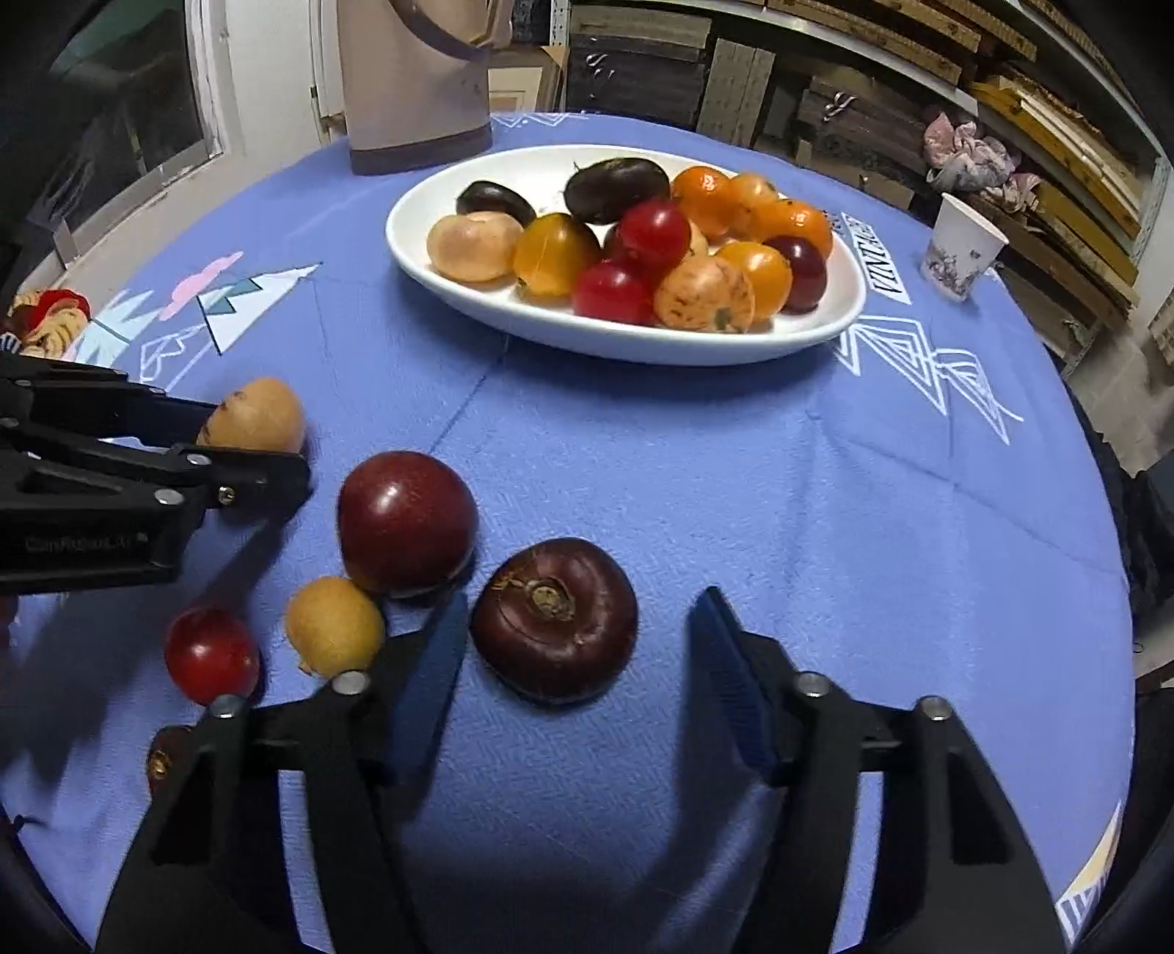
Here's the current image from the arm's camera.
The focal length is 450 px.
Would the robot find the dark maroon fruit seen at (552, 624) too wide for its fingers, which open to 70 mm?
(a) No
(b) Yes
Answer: (a) No
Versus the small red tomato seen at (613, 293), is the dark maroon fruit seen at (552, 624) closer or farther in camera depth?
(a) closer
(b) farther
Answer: (a) closer
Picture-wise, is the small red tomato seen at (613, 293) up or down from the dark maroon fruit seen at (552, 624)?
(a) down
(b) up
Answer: (b) up
